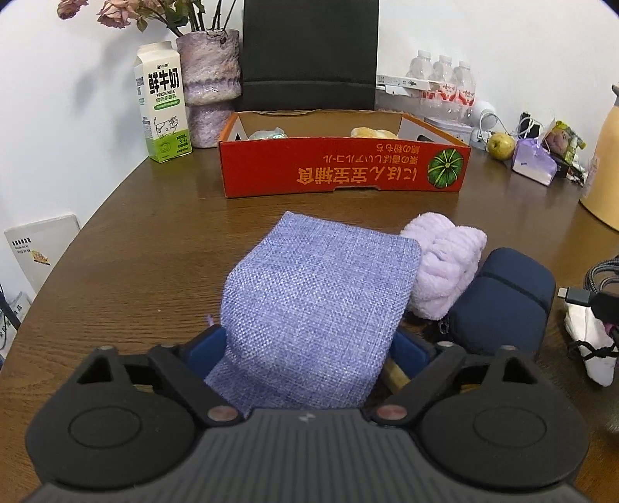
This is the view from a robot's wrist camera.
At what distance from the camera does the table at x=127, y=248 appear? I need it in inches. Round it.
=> 10
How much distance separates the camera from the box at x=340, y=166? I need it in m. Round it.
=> 0.32
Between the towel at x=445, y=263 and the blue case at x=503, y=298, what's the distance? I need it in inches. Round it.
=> 2
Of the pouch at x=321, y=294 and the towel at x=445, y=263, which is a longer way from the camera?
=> towel
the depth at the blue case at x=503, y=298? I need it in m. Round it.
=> 0.16
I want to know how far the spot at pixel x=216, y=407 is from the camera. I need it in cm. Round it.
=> 6
